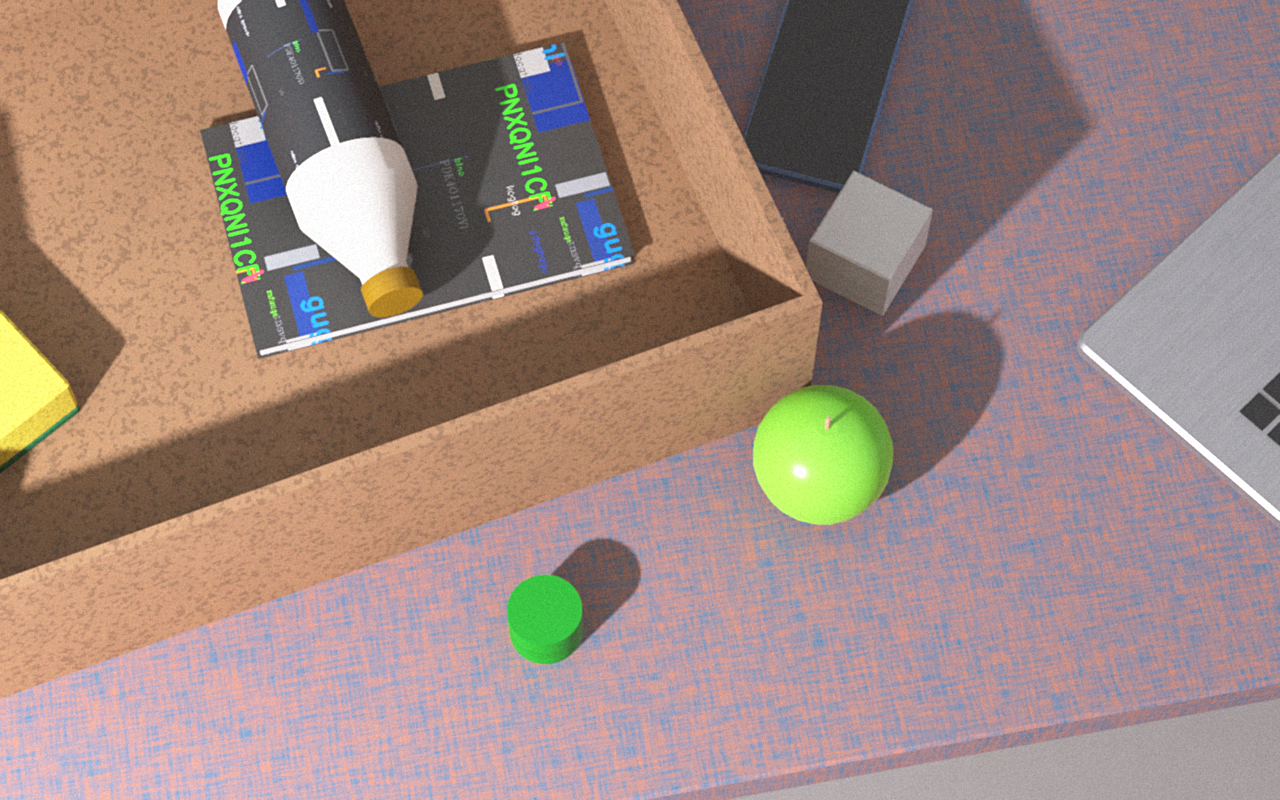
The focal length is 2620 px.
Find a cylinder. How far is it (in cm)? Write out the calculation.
Position in the image: (545, 619)
Opposite edges: (545, 575), (545, 663)
Span in the image = 663 - 575 = 88 px
Actual span ≈ 4.5 cm
Distance from the camera = focal length × actual span / span in the image = 2620 × 4.5 / 88 = 134.0 cm
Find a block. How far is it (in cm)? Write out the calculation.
Position in the image: (868, 242)
Opposite edges: (841, 294), (893, 191)
Span in the image = √((893 - 841)² + (294 - 191)²) = 115 px
Actual span ≈ 6.2 cm
Distance from the camera = focal length × actual span / span in the image = 2620 × 6.2 / 115 = 141.3 cm
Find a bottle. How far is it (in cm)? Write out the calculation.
Position in the image: (331, 138)
Opposite edges: (278, 168), (393, 125)
Span in the image = √((393 - 278)² + (168 - 125)²) = 123 px
Actual span ≈ 6.6 cm
Distance from the camera = focal length × actual span / span in the image = 2620 × 6.6 / 123 = 140.6 cm
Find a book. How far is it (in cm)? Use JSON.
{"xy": [473, 208], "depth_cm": 144.4}
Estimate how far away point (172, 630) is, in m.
1.341
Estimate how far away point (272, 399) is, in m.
1.404
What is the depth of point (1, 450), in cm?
136.7
